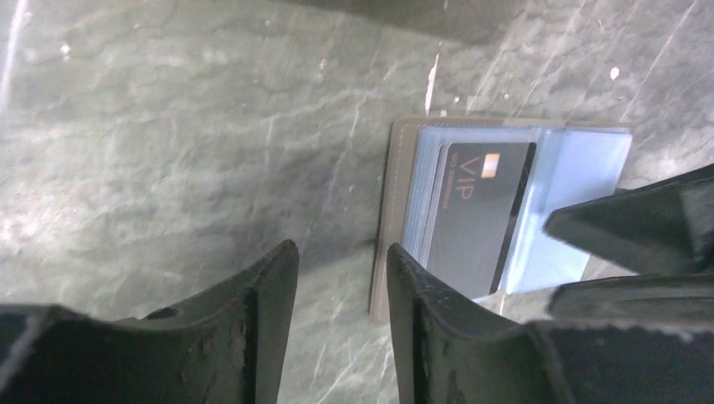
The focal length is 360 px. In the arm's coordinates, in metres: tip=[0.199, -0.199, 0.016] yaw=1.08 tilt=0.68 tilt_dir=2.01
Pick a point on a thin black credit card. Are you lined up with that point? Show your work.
Thin black credit card: at (487, 170)
Going straight down, the gripper lands at: (330, 235)
Gap right in the picture: about 0.072 m
Gap up in the picture: about 0.025 m
Picture right, in the arm's axes = (cos(yaw), sin(yaw)) = (cos(1.08), sin(1.08)) = (0.471, 0.882)
Picture up, in the arm's axes = (-sin(yaw), cos(yaw)) = (-0.882, 0.471)
Move = gap right * picture right + gap up * picture up = 0.072 * (0.471, 0.882) + 0.025 * (-0.882, 0.471) = (0.012, 0.075) m
Goal = tip + move = (0.199, -0.199) + (0.012, 0.075) = (0.211, -0.124) m
Distance to move = sqrt(0.012^2 + 0.075^2) = 0.076 m
Lined up (within 0.02 m)? 0.076 >= 0.02, so no
